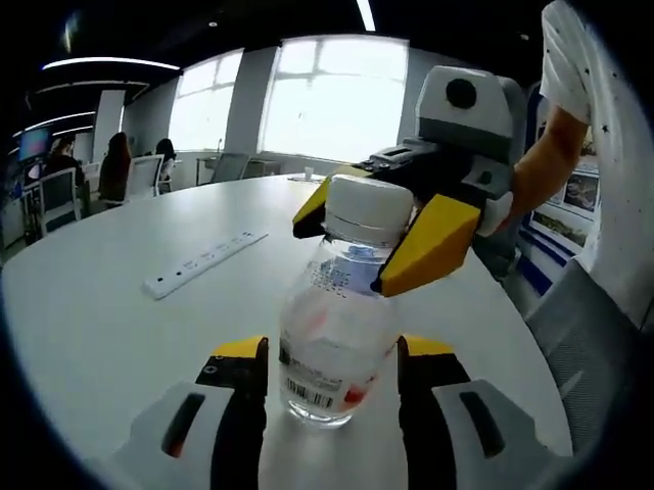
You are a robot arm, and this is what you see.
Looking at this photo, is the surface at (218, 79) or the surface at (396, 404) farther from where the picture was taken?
The surface at (218, 79).
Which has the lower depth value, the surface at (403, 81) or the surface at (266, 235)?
The surface at (266, 235).
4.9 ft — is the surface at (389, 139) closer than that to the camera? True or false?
False.
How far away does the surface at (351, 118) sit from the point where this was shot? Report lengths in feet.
7.3 ft.
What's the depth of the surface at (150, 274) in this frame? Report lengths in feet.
0.8 ft.
